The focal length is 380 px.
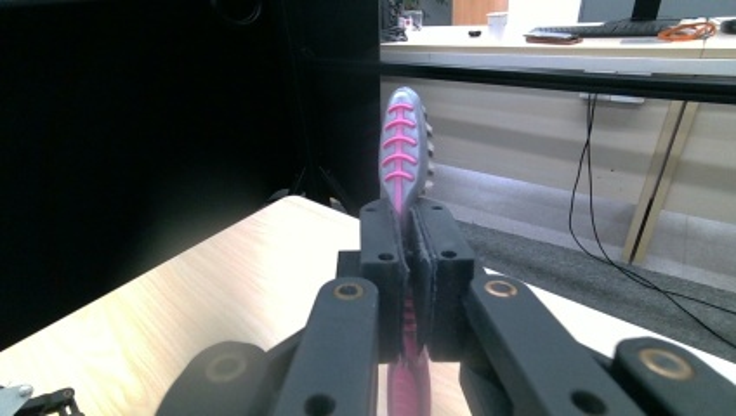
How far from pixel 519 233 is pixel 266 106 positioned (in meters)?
1.16

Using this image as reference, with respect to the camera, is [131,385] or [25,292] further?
[25,292]

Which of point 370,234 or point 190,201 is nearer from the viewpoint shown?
point 370,234

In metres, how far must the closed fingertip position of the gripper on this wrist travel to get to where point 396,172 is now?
0.02

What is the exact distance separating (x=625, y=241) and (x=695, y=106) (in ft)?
1.64

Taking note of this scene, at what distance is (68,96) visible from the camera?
95.9 cm

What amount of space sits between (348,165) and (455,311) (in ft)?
5.01

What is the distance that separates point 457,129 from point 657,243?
87.4 centimetres

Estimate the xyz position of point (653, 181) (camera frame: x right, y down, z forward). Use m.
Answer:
(0.915, -0.084, 1.196)

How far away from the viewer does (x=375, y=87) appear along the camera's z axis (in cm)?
131.5

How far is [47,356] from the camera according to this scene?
421 mm

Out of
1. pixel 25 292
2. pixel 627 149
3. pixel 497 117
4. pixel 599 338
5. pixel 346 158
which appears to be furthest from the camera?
pixel 346 158

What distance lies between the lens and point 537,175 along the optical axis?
4.727 ft

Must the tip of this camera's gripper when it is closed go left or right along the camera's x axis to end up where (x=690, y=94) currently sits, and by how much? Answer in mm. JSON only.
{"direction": "right", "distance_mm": 642}

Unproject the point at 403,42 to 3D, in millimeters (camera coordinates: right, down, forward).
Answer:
(150, -684, 1559)

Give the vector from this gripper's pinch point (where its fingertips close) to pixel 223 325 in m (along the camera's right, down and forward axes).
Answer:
(-0.175, 0.129, 0.321)

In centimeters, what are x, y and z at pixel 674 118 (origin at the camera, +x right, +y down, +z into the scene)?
(89.2, -25.8, 108.8)

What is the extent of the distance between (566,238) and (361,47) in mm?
1070

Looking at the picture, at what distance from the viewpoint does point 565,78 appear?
88.4 cm

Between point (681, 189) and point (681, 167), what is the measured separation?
0.08 meters

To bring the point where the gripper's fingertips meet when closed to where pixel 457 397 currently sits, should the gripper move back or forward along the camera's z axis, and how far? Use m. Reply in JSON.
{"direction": "forward", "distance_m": 0.216}

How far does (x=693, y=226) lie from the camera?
4.846 feet

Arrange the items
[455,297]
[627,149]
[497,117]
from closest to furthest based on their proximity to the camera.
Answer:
[455,297] → [627,149] → [497,117]

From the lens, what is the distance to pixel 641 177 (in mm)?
1216

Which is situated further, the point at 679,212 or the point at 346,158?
the point at 346,158

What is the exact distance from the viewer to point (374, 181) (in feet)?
5.08

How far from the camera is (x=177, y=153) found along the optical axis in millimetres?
1212
